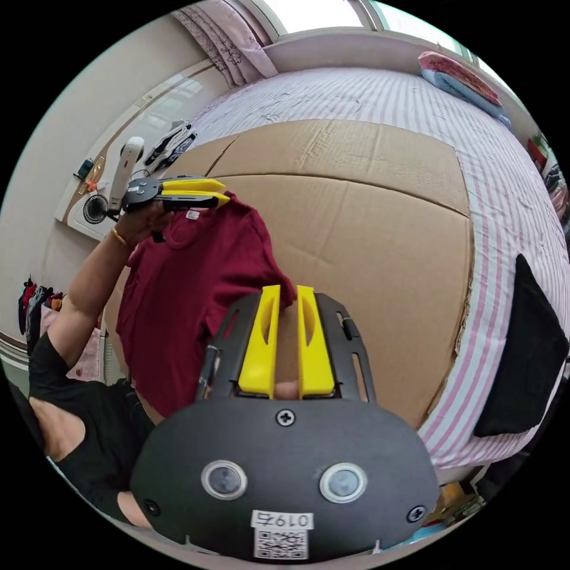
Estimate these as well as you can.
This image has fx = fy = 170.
please estimate depth for pixel x=261, y=179
=> 28.9cm
What's the distance to pixel x=329, y=203 from the camera position?
=> 22.3cm
How far away from the viewer does pixel x=290, y=427 sit?
=> 4.0cm
Which is closer: pixel x=302, y=181, pixel x=180, y=217?
=> pixel x=302, y=181
